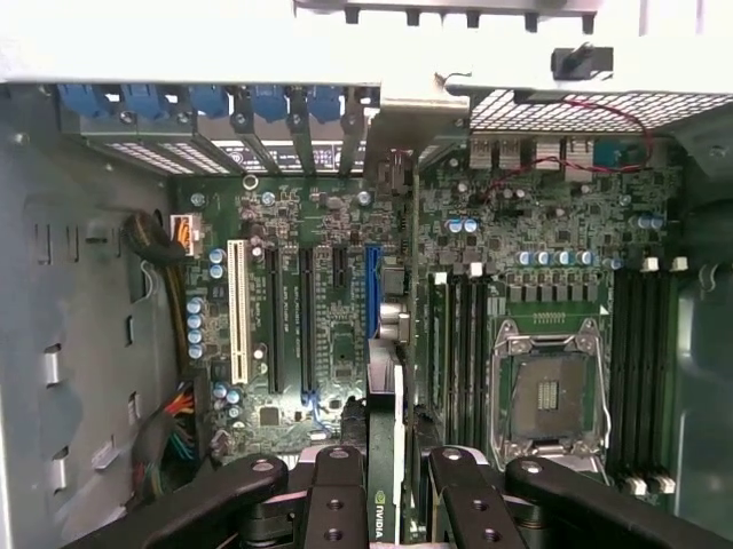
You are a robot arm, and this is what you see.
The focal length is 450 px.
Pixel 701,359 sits 0.29 metres from the camera.
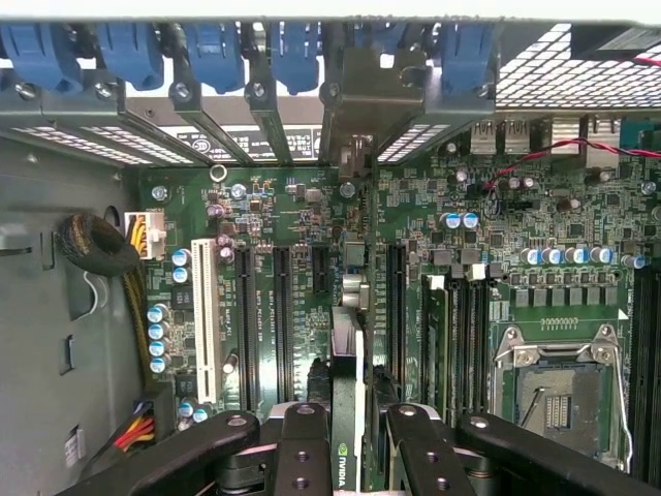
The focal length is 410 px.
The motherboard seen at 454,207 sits 0.22 metres from the camera.
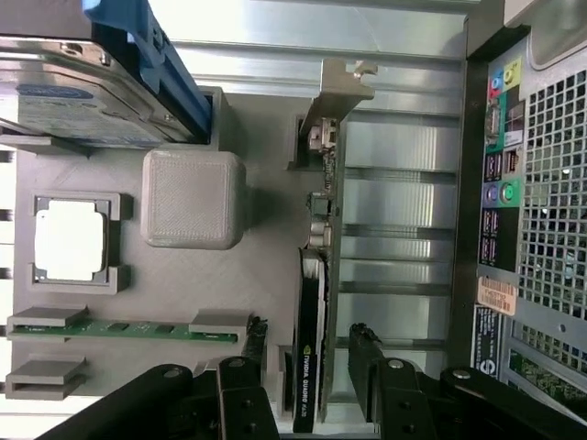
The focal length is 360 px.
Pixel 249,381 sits 0.09 metres from the camera.
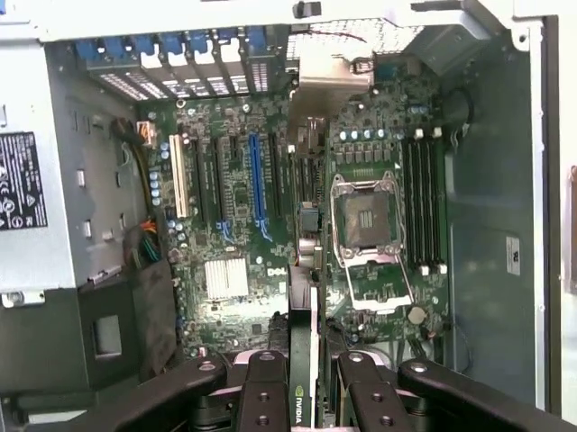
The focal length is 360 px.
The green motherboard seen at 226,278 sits 0.39 metres from the camera.
